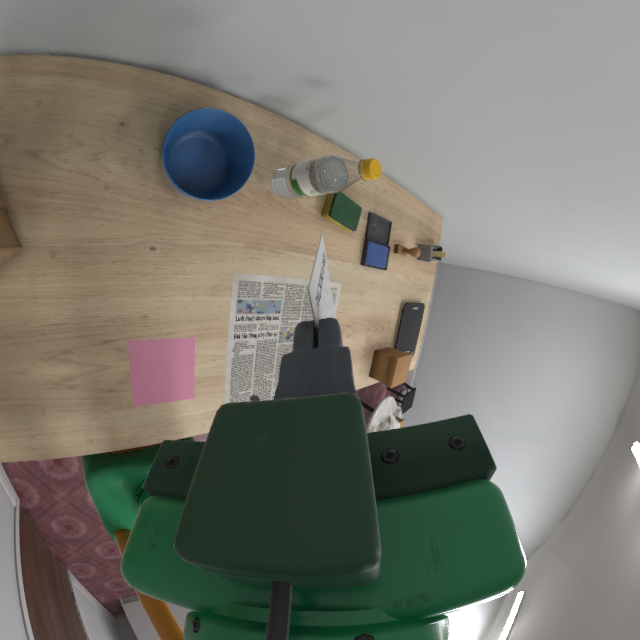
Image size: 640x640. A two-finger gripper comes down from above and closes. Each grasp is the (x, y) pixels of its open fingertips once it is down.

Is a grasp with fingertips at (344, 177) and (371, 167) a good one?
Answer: Yes

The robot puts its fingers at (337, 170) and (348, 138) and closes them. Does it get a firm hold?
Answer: No

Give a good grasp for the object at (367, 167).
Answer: [[355, 152], [361, 187]]

